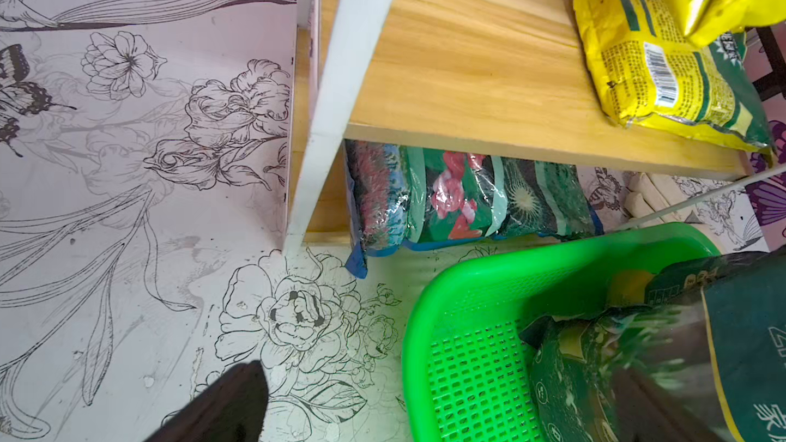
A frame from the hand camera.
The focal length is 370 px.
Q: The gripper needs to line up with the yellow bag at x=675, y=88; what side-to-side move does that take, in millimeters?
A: right by 129mm
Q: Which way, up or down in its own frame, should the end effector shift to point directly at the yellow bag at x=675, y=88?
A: up
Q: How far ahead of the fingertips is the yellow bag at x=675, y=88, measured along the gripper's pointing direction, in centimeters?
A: 13.6cm
